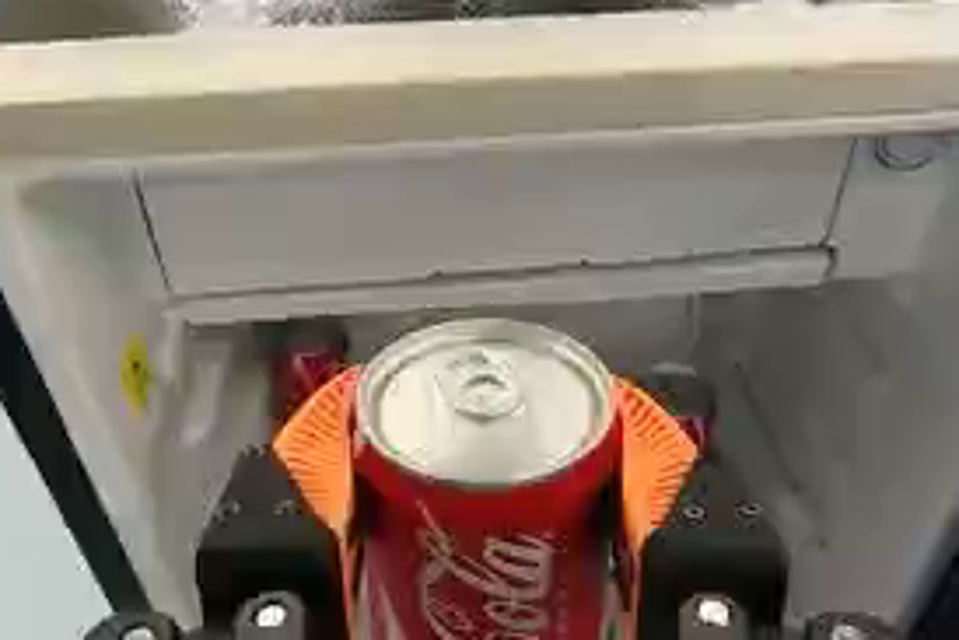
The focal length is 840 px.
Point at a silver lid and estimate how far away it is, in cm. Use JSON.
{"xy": [474, 403], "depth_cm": 17.3}
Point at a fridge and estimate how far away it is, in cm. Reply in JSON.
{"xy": [771, 117], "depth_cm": 27.6}
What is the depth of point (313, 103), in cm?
25.8
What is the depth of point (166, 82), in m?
0.260
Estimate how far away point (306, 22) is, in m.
0.298
